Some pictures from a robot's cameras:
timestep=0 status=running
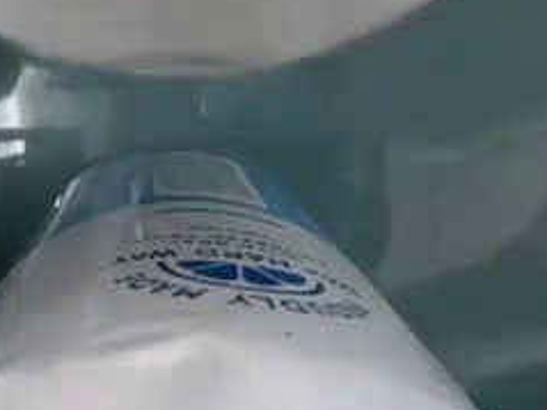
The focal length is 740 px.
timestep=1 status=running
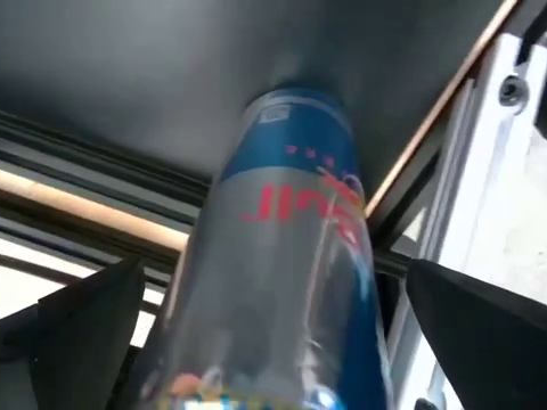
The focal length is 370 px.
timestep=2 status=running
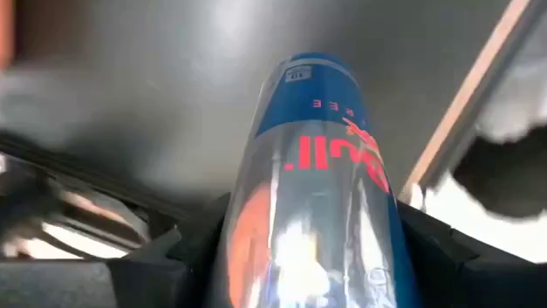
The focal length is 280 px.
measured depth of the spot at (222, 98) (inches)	9.3
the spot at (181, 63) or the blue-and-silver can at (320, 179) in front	blue-and-silver can at (320, 179)
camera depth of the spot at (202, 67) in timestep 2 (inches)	9.0
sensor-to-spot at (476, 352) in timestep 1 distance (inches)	3.2
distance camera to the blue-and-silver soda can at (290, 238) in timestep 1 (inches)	3.3
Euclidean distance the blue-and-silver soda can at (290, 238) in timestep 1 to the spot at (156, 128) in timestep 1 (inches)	4.1
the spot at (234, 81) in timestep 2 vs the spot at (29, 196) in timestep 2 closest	spot at (234, 81) in timestep 2
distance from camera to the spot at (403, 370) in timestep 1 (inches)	5.0
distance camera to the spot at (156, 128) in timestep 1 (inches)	6.3
